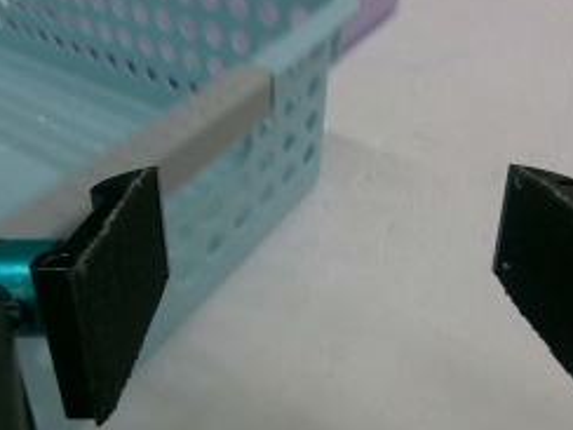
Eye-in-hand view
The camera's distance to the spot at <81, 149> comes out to 25.2 cm.
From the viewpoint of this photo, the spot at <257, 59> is 15.0 cm away.
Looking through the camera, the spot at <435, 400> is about 15.4 cm away.
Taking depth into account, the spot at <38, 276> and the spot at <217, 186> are 9.7 cm apart.
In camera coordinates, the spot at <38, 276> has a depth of 6.8 cm.
